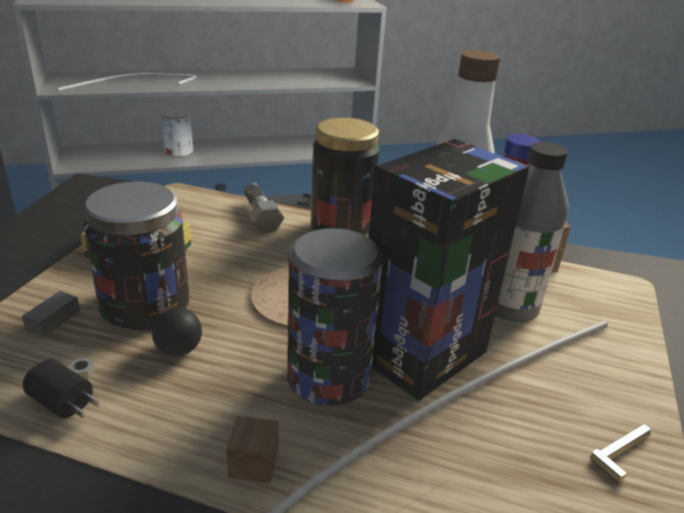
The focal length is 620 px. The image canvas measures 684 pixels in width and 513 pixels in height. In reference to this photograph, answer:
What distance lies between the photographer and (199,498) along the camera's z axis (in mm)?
393

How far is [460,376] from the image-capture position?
505mm

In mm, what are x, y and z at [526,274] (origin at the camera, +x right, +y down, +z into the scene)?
(163, 15, 545)

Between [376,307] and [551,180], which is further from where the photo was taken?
[551,180]

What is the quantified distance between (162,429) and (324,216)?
11.68 inches

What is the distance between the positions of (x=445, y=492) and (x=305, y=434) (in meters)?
0.104

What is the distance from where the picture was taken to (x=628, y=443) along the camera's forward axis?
0.444 m

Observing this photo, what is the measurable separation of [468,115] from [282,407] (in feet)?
0.884

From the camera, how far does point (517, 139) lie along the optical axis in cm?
56.7

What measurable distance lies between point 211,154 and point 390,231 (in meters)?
1.329

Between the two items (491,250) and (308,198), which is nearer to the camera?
(491,250)

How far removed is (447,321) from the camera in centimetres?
45.4

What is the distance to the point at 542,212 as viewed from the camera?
1.687 ft

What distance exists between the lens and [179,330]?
1.586 feet

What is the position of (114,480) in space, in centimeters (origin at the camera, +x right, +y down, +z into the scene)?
(-14.8, 14.6, 40.3)

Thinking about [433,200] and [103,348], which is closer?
[433,200]

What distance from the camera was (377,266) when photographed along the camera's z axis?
41.9 cm
